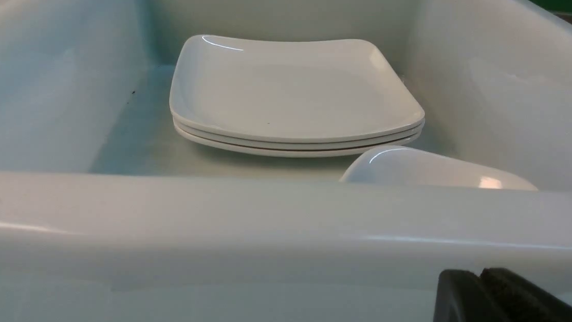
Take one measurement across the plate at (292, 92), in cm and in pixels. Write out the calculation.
Actual span ≈ 23.9 cm
Edges: (171, 87), (411, 93)
Apparent span = √((411 - 171)² + (93 - 87)²) = 240 px
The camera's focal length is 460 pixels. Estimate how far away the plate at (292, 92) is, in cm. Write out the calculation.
Distance from the camera = focal length × actual span / apparent span = 460 × 23.9 / 240 = 45.8 cm
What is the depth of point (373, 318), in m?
0.147
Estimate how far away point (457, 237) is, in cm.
13.4
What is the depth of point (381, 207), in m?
0.142
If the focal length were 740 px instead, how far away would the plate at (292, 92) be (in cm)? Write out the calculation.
Distance from the camera = focal length × actual span / apparent span = 740 × 23.9 / 240 = 73.7 cm
